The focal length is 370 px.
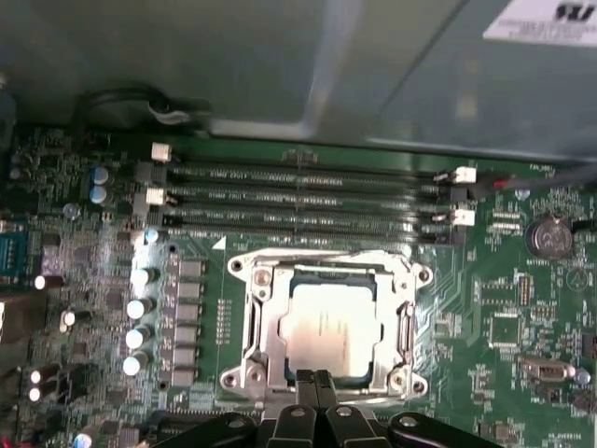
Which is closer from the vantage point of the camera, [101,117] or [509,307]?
[101,117]

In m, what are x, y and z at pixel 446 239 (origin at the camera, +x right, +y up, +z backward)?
(0.072, -0.005, -0.181)

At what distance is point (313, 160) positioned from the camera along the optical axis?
7.33 inches

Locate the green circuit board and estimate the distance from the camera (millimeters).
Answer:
(522, 308), 191 millimeters

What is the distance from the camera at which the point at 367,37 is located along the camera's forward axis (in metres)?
0.097

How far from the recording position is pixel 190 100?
0.502ft

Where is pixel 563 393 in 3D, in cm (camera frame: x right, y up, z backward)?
(13.8, -8.6, -19.0)

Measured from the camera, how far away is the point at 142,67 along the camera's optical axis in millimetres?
126

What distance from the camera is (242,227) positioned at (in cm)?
18.2

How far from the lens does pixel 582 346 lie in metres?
0.192

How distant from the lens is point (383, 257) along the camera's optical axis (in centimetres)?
18.5

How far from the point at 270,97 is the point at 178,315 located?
0.349ft

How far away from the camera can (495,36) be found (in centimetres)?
9.2

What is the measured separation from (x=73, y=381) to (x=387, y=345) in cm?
14.6

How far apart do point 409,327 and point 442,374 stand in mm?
33

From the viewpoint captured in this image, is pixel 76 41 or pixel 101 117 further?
pixel 101 117

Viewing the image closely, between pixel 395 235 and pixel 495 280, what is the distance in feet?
0.193

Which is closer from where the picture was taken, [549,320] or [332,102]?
[332,102]
